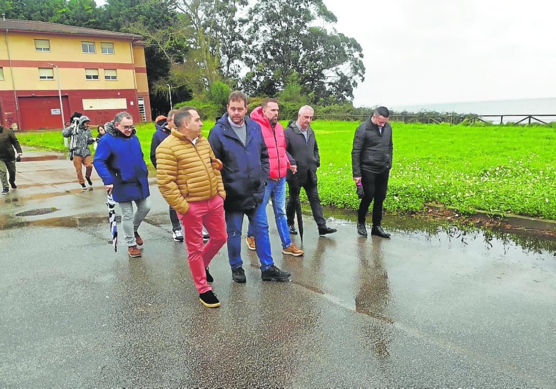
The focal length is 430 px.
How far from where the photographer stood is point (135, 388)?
2896mm

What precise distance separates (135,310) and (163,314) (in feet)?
1.03

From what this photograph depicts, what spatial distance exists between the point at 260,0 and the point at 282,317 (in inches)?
1998

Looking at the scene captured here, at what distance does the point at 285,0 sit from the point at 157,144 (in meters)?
47.7

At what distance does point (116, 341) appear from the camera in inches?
138

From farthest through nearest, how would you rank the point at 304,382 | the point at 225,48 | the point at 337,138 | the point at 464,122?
1. the point at 225,48
2. the point at 464,122
3. the point at 337,138
4. the point at 304,382

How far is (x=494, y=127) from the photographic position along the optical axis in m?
23.8

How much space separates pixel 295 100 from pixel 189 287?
43045mm

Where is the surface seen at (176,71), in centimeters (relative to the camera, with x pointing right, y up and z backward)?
(-1122, 1357, -4706)

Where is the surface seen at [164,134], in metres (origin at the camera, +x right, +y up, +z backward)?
(-1.55, 0.81, -5.82)

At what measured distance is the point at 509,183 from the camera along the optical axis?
824 centimetres

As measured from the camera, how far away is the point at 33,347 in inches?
135

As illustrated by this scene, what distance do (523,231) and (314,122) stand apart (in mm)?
31155

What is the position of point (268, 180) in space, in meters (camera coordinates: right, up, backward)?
(-0.12, 0.16, -5.14)

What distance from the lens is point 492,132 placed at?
20.7 metres

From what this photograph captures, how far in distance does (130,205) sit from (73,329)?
2.17 meters

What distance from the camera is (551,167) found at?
9641 mm

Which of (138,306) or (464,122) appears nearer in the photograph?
(138,306)

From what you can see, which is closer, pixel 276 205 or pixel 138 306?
pixel 138 306

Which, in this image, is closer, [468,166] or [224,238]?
[224,238]

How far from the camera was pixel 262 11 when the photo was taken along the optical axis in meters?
49.1

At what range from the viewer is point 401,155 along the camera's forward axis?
13531 millimetres

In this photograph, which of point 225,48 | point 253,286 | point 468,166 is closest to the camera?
point 253,286
